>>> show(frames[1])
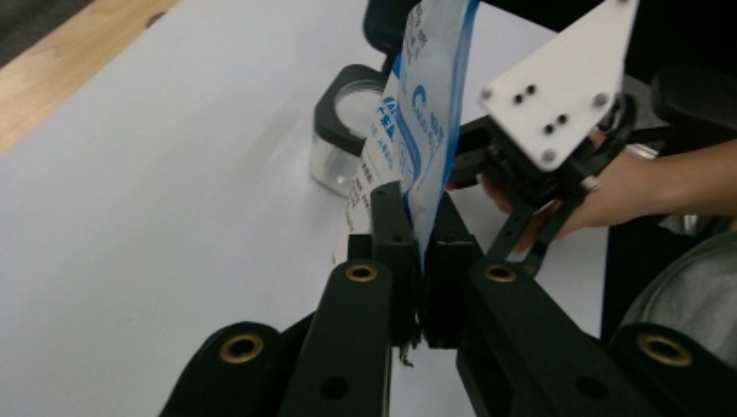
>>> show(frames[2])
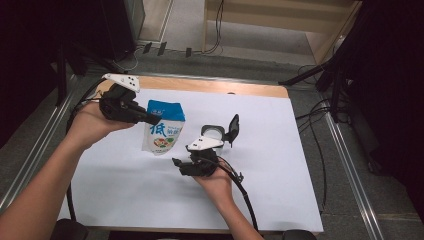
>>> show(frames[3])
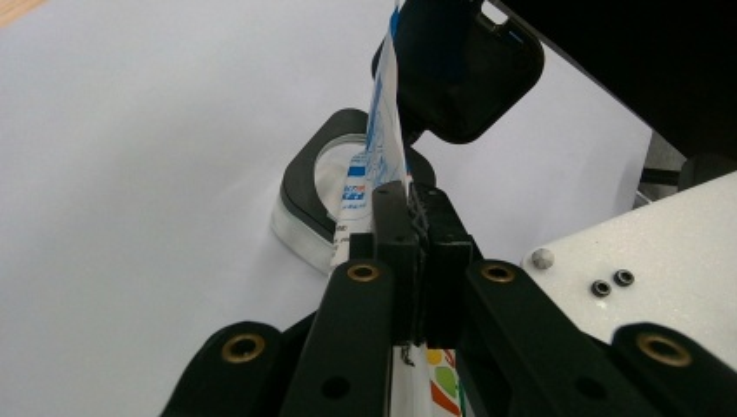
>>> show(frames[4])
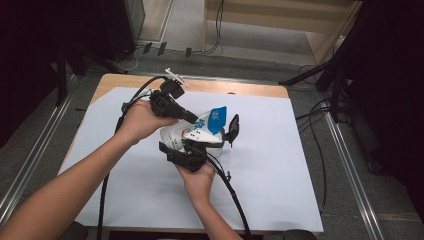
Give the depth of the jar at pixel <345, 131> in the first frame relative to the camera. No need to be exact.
Around 263 mm.
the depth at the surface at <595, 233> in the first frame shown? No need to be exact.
About 363 mm from the camera.
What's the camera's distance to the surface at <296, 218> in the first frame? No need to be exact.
Its depth is about 313 mm.
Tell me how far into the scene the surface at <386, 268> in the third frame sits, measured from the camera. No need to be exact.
Roughly 77 mm.
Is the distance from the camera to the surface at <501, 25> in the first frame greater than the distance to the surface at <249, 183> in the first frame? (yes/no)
yes
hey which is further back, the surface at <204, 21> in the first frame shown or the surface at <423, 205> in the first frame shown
the surface at <204, 21> in the first frame shown
